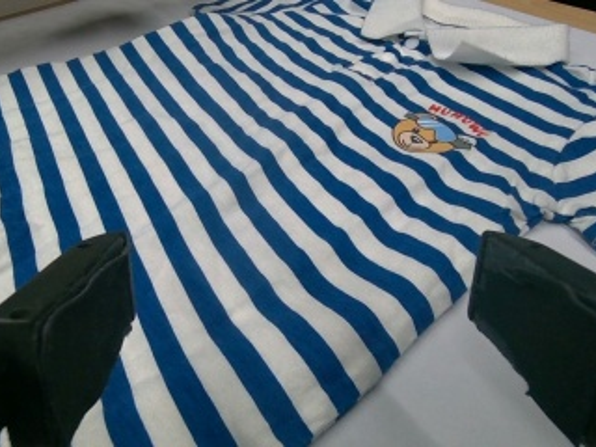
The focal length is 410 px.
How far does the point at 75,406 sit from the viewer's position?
0.210ft

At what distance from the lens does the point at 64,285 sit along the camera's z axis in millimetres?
65

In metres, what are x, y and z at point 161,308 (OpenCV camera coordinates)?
(-0.048, 0.030, 0.138)

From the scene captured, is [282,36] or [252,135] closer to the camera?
[252,135]

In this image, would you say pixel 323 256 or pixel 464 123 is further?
pixel 464 123

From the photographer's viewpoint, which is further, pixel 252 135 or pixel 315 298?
pixel 252 135

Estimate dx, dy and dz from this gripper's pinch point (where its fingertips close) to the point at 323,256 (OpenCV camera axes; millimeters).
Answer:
(10, 6, 42)

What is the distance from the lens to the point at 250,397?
119 mm

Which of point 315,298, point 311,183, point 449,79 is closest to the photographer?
point 315,298

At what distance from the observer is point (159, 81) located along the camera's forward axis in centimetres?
25.0

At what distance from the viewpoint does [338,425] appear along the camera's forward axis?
4.55 inches

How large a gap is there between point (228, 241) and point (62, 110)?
14.8cm

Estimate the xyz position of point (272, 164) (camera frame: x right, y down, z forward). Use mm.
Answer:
(-12, -28, 192)

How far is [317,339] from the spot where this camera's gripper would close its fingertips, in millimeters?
36

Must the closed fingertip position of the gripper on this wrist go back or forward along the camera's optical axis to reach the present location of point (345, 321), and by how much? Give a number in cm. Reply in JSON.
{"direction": "forward", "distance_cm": 2.3}

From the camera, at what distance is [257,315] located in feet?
0.450

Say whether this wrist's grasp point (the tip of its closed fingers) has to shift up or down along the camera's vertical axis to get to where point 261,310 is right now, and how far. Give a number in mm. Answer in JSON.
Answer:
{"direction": "down", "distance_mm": 23}

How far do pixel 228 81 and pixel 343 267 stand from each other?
0.512 feet

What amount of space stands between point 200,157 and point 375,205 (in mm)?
87

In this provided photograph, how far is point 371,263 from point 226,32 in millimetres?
229

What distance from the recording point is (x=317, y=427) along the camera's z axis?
0.114 metres

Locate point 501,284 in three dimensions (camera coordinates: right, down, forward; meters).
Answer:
(0.042, 0.012, 0.086)

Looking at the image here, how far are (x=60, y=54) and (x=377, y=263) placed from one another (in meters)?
0.283

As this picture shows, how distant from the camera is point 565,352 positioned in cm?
7.1

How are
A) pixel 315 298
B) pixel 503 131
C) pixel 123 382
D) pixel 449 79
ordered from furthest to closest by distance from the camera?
1. pixel 449 79
2. pixel 503 131
3. pixel 315 298
4. pixel 123 382

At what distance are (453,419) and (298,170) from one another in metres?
0.116

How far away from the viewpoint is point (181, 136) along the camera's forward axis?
0.684ft
